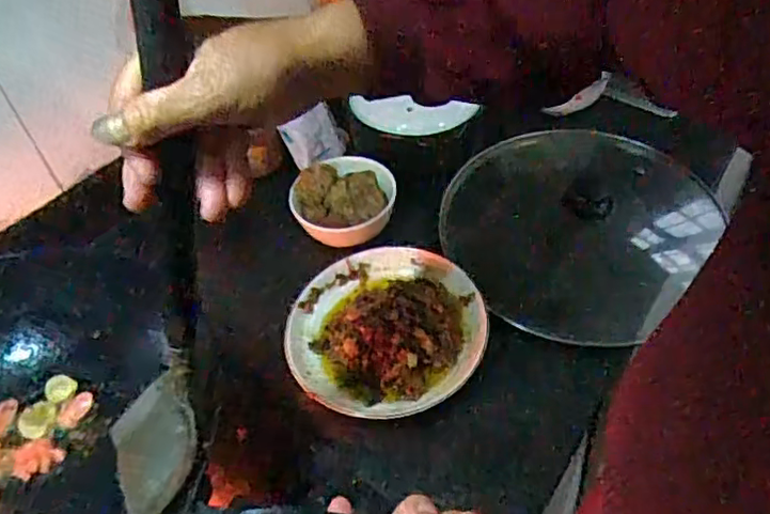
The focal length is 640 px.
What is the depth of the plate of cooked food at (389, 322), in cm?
65.3
